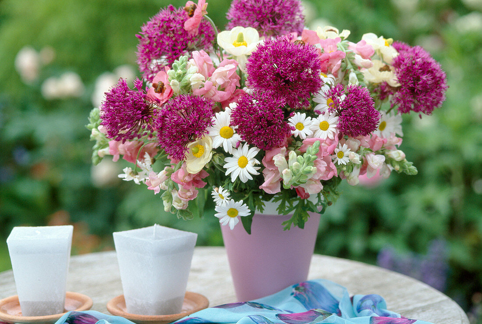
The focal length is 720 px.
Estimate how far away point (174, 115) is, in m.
0.98
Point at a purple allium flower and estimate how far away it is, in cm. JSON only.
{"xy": [169, 40], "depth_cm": 107.3}
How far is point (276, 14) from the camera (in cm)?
113.0
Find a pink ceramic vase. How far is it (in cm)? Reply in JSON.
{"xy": [268, 255], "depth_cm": 114.2}
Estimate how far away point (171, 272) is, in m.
1.07
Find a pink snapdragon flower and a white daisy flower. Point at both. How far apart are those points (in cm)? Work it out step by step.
Pink snapdragon flower: at (320, 165), depth ≈ 98.7 cm
White daisy flower: at (223, 131), depth ≈ 100.3 cm
Gap across the image ≈ 14.1 cm
Depth gap = 100.3 − 98.7 = 1.6 cm
Distance = √(gap across the image² + depth gap²) = √(14.1² + 1.6²) = 14.2 cm
